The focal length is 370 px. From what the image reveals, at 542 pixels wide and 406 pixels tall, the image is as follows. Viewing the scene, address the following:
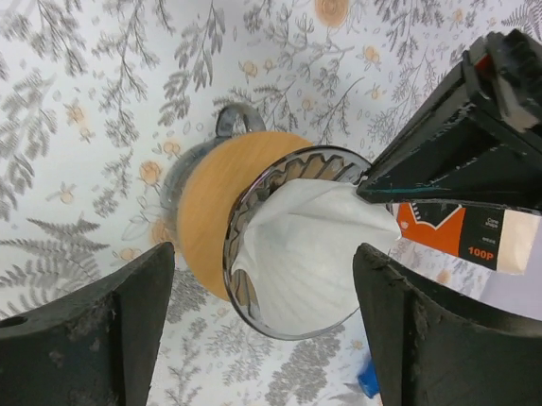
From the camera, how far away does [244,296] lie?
0.18 meters

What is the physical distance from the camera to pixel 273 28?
332 millimetres

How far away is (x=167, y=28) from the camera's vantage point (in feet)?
0.95

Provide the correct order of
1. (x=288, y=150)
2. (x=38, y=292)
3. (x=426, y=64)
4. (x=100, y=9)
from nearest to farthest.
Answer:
(x=288, y=150) < (x=100, y=9) < (x=38, y=292) < (x=426, y=64)

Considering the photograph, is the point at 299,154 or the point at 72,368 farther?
the point at 299,154

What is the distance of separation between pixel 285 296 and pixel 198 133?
178 millimetres

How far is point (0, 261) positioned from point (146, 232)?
0.11m

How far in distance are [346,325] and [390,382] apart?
37.6 cm

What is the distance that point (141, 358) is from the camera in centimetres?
10.9

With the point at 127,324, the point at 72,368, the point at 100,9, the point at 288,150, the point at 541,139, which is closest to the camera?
the point at 72,368

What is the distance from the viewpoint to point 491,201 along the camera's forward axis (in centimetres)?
18.1

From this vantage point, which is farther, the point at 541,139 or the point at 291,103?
the point at 291,103

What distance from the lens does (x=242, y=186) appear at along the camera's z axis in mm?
231

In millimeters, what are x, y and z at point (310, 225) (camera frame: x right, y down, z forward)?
(22, 12, 207)

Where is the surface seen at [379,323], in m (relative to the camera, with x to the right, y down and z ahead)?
(0.035, 0.038, 0.117)

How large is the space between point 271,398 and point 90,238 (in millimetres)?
286

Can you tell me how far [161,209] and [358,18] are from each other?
0.885ft

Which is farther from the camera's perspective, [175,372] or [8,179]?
[175,372]

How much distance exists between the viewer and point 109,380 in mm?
87

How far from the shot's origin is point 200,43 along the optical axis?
305 mm

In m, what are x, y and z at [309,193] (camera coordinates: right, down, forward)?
(0.020, -0.005, 0.190)

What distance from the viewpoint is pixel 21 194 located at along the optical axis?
26.7 centimetres

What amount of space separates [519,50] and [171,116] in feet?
0.79
